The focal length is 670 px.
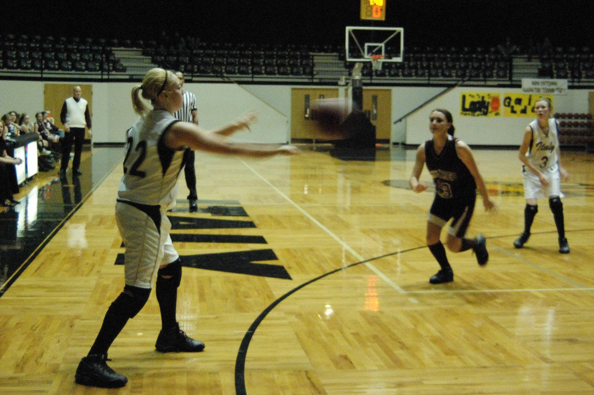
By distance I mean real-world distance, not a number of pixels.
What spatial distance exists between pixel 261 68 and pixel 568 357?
80.9 ft

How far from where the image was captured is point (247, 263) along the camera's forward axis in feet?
21.3

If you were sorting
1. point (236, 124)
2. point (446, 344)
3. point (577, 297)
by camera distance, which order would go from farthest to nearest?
point (577, 297), point (446, 344), point (236, 124)

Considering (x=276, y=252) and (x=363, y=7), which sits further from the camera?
(x=363, y=7)

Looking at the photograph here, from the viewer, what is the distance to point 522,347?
4.18 meters

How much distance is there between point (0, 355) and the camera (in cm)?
389

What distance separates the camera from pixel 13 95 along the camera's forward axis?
79.4 ft

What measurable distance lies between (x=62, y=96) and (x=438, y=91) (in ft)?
49.0

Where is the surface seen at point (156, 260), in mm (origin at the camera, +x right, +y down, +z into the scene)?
(-752, 335, 3600)

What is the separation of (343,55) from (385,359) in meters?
25.9

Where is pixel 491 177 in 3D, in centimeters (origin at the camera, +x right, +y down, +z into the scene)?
(435, -44, 1509)

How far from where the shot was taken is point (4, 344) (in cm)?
409

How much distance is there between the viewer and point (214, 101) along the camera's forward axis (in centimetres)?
2641

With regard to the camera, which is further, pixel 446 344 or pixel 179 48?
pixel 179 48

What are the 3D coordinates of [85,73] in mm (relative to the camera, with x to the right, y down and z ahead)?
(-7933, -4636, 25250)

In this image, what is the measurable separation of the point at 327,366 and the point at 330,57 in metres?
26.4

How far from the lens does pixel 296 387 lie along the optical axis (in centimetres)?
352

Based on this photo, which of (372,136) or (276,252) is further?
(372,136)

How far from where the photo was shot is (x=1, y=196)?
9617 millimetres

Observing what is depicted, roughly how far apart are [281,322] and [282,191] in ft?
25.1

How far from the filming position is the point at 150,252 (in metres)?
3.56

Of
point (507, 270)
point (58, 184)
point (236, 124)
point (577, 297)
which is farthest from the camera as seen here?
point (58, 184)

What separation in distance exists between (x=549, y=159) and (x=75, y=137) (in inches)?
369
